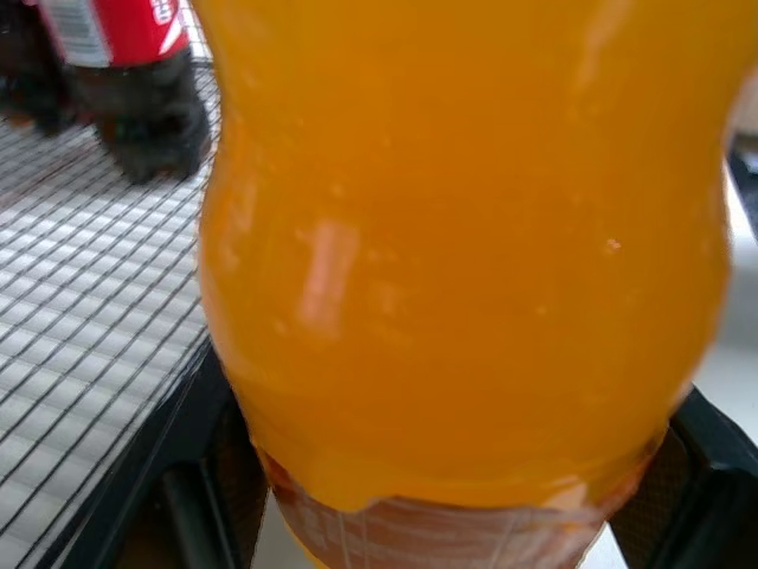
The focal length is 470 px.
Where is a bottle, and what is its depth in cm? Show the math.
Location: (127, 53)
Edge pixels: (77, 99), (192, 66)
Span in pixels = √((192 − 77)² + (99 − 66)²) = 120 px
True span ≈ 5.9 cm
Depth = focal length × true span / span in pixels = 470 × 5.9 / 120 = 23.1 cm
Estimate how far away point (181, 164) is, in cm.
27.0
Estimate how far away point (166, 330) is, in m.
0.20
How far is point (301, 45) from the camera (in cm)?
4.4
